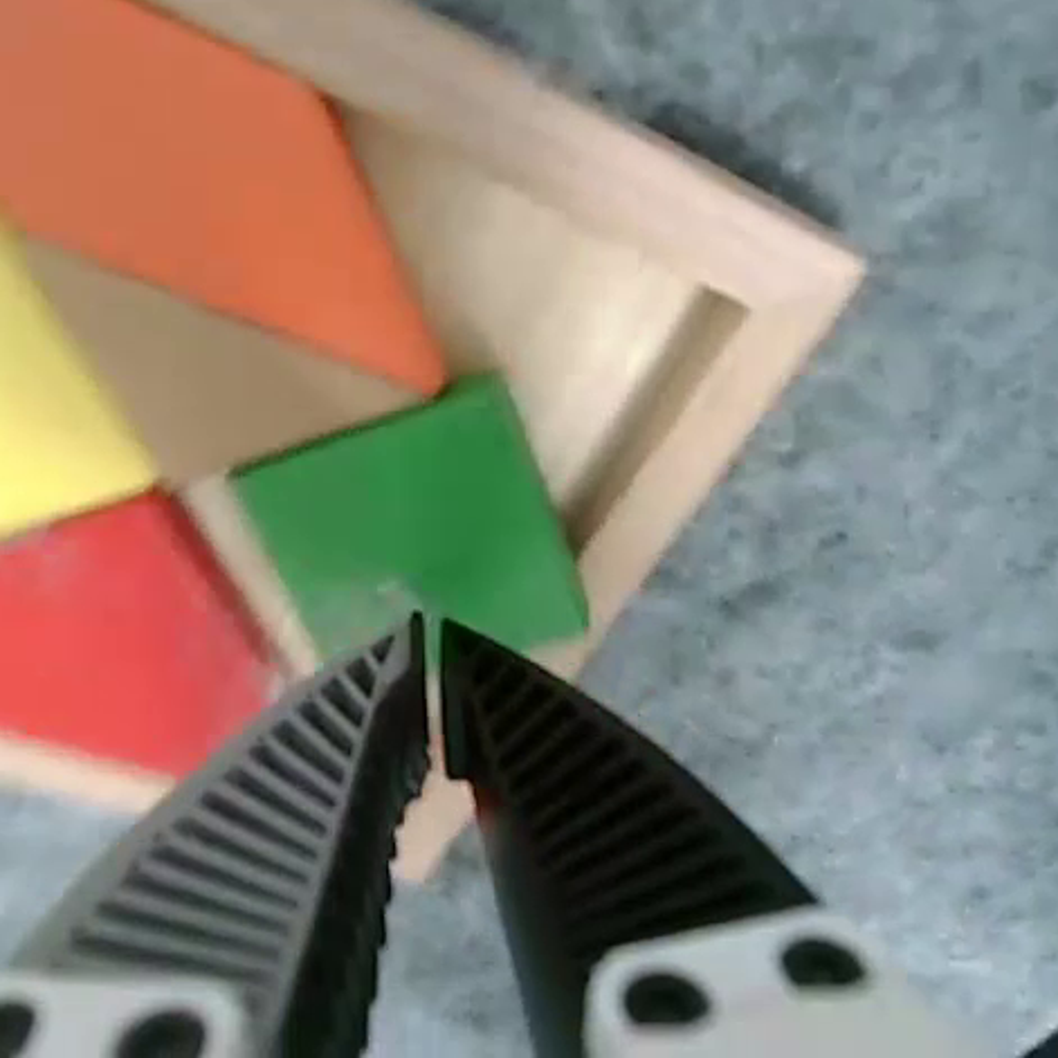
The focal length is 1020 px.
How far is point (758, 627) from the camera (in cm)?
14.6
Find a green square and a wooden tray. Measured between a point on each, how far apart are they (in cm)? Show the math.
Green square: pixel (400, 531), depth ≈ 12.6 cm
Wooden tray: pixel (722, 259), depth ≈ 10.4 cm
Gap across the image ≈ 4.5 cm
Depth gap = 12.6 - 10.4 = 2.2 cm
Total distance = √(gap across the image² + depth gap²) = √(4.5² + 2.2²) = 5.0 cm
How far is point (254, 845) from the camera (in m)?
0.088
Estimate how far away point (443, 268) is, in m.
0.110
